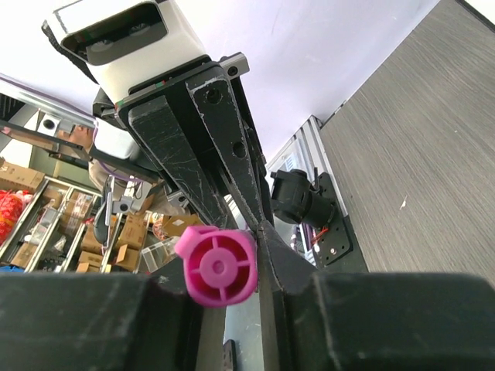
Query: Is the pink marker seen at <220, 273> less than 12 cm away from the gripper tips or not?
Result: Yes
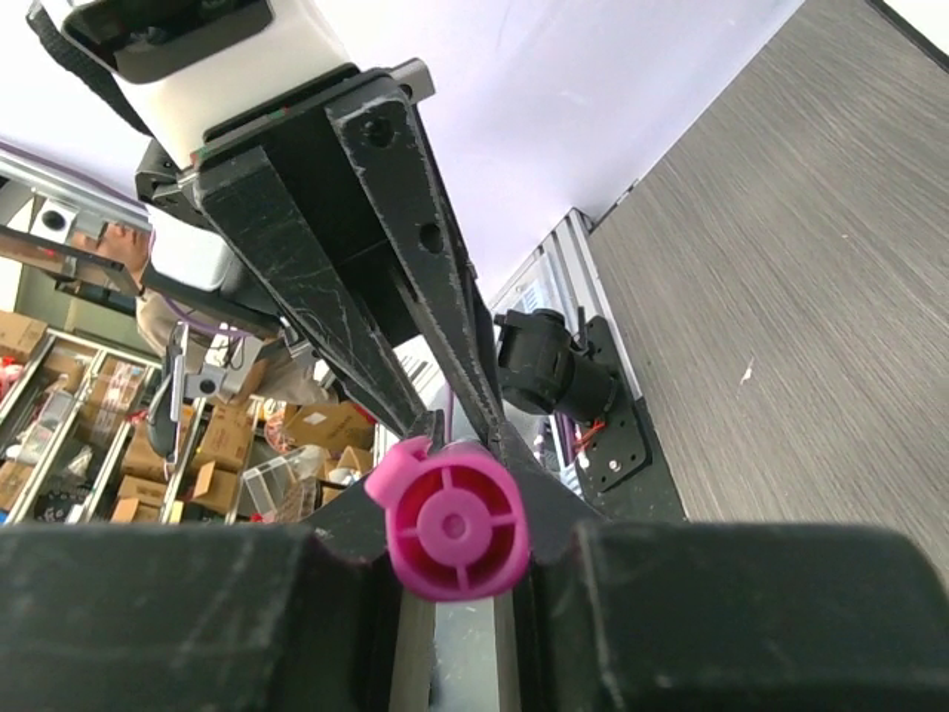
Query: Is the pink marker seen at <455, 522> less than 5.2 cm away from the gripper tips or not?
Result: No
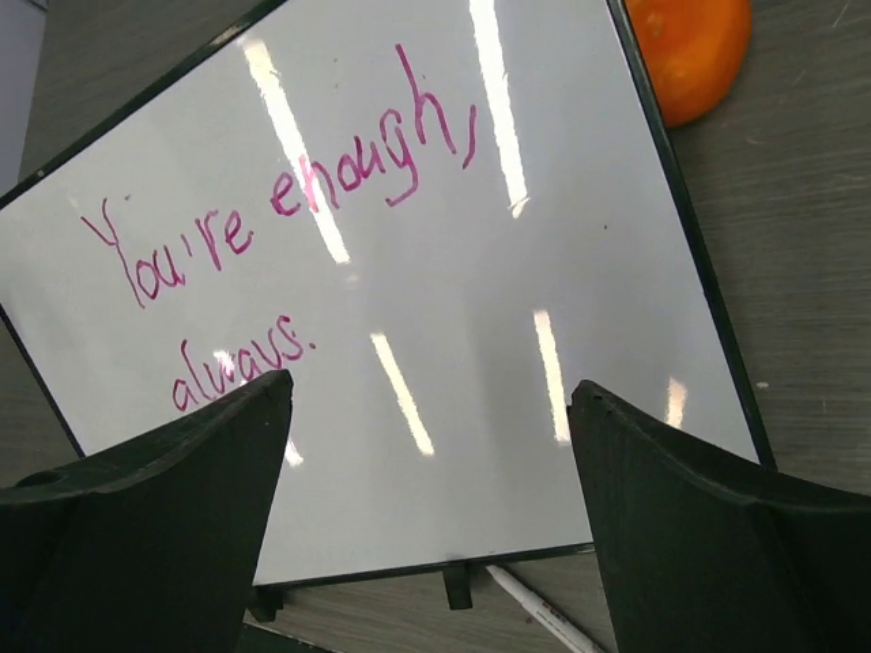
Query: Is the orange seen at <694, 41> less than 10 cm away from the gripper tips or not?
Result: No
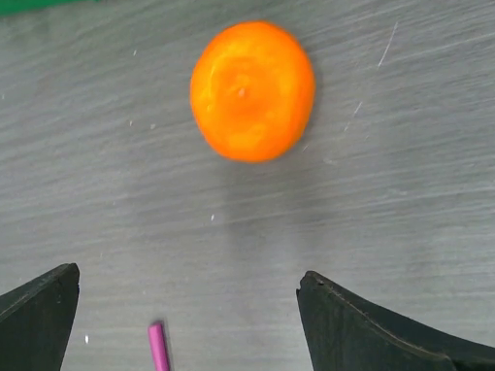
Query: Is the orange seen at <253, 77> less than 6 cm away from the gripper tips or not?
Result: No
